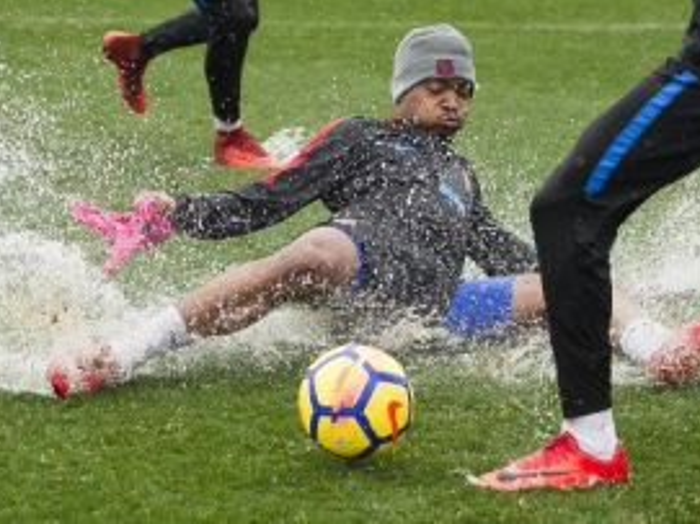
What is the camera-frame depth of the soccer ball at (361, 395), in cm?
628.9
